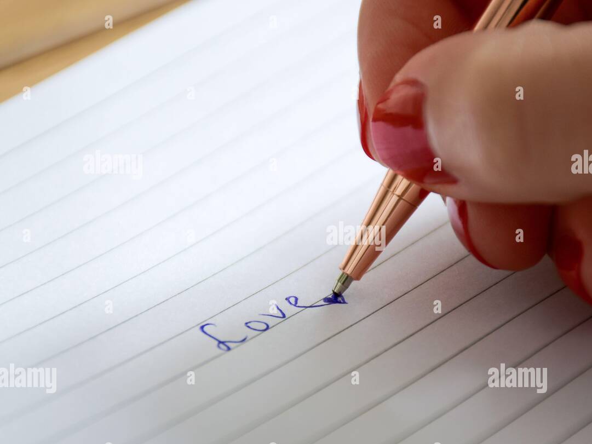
camera to the pen barrel distance pls
Measure in centimeters.
Answer: About 22.7 centimeters
Can you tell how far point (216, 156) is from the camera (centimeters)?
Answer: About 25.4 centimeters
Depth-wise, which is further back, point (145, 237) or point (397, 438)?
Answer: Point (145, 237)
Say the depth of point (396, 152). Measure in centimeters.
Answer: About 20.4 centimeters
what's the real distance the pen barrel at (381, 222) to point (396, 152)
Measure in centimeters.
Answer: About 2.6 centimeters
